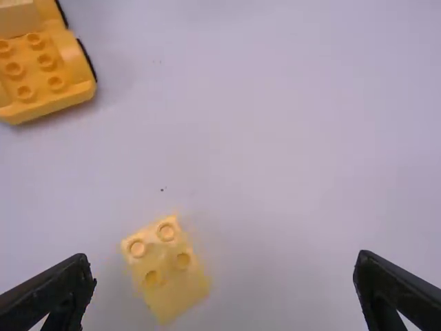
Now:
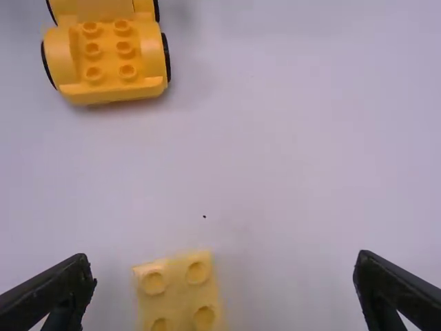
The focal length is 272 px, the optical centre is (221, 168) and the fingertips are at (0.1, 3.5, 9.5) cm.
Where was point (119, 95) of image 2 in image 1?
[55, 106]
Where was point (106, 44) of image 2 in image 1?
[25, 61]
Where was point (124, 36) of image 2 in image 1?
[40, 49]
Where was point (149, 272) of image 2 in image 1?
[131, 242]
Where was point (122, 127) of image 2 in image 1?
[66, 133]
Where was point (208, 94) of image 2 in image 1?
[134, 85]
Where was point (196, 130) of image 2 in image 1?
[133, 119]
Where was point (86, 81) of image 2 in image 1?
[19, 100]
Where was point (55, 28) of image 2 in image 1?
out of view
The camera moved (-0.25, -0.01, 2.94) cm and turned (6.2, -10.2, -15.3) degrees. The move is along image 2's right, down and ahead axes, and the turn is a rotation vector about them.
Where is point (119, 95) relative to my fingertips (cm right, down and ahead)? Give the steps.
In image 1: (55, 106)
Lens distortion: small, but there's too little parallax to triangulate reliably
Estimated depth: about 14.0 cm
Right of the camera = (x - centre x) * depth / focal length = (119 - 221) * 14.0 / 272 = -5.2 cm
Down from the camera = (y - centre y) * depth / focal length = (95 - 168) * 14.0 / 272 = -3.8 cm
From the fingertips = (right, down, depth) - fingertips = (-5.2, -3.8, 14.0) - (0.1, 3.5, 9.5) = (-5.3, -7.3, 4.5) cm
Is that point where the fingertips would close? no
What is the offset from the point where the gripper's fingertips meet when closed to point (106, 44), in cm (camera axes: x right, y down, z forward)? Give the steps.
In image 1: (25, 61)
Lens distortion: small
Without the rotation = (25, 61) rotated by (-6.2, 10.2, 15.3) degrees = (122, 66)
Disparity in y = 66 - 44 = 22 px
Pixels from centre = 66 - 168 = -102 px
Depth = (focal length * move down - pixels from centre * move ahead) / disparity = (272 * (-0.01) - (-102) * 2.94) / 22 = (-2.72 - (-299.88)) / 22 = 297.16 / 22 = 13.5 cm
Right of the camera: about -5.8 cm
Down from the camera: about -6.3 cm
From the fingertips = (right, down, depth) - fingertips = (-5.8, -6.3, 13.5) - (0.1, 3.5, 9.5) = (-5.9, -9.8, 4.0) cm
Is that point where the fingertips would close? no
